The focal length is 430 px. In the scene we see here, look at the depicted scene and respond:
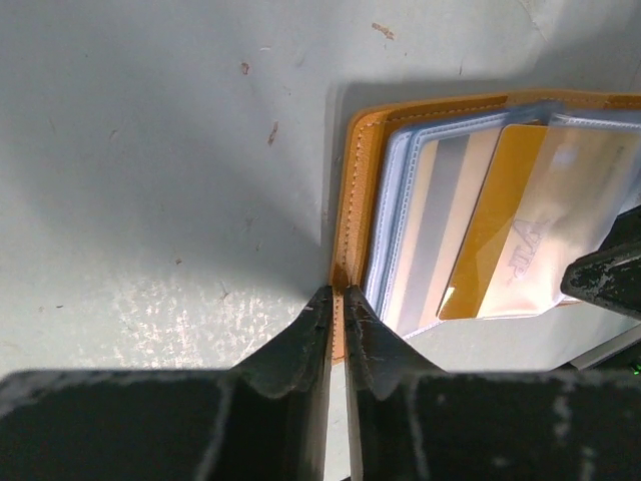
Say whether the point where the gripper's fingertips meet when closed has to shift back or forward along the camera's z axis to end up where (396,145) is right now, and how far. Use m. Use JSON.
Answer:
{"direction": "back", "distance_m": 0.029}

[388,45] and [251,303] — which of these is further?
[251,303]

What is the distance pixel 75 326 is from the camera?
0.374 feet

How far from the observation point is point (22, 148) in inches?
3.41

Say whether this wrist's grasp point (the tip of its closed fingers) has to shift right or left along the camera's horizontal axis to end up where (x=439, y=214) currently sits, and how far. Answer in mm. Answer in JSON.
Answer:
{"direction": "right", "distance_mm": 34}

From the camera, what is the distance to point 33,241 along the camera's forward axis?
0.098 m

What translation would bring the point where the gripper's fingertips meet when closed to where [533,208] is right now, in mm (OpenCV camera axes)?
(78, -32, 15)

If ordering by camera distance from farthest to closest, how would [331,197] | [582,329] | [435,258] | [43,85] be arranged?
[582,329], [435,258], [331,197], [43,85]

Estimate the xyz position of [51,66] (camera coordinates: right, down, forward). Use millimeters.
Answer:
(-50, -32, 81)

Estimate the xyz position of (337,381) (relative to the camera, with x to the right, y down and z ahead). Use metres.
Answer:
(0.007, 0.060, 0.185)

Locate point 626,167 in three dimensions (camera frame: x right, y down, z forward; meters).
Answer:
(0.124, -0.029, 0.168)

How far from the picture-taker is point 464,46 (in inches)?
4.72

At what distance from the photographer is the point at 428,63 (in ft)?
0.385

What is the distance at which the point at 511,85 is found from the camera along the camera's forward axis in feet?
0.447

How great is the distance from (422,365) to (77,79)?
0.281 feet

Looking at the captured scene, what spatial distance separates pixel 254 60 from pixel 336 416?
0.543 feet

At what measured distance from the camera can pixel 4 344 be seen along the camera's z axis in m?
0.108

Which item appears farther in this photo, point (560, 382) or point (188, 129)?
point (188, 129)

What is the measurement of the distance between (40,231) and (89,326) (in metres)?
0.031

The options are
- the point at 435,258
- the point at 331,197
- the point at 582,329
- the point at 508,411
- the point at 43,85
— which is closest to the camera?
the point at 508,411

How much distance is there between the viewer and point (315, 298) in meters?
0.129

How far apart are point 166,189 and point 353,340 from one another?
5.6 cm

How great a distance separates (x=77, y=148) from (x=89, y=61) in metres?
0.018

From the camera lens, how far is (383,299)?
15.2 centimetres

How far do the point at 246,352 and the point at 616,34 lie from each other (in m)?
0.171

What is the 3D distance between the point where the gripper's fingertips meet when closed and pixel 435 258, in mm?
38
